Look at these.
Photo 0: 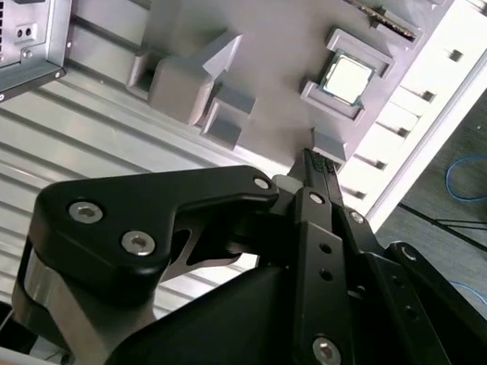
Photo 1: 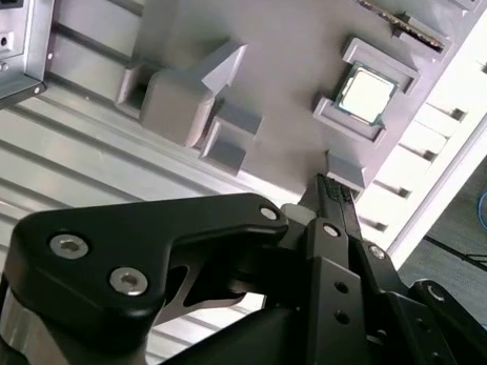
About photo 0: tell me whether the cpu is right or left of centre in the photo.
Right.
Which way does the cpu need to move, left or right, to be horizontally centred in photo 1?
Left.
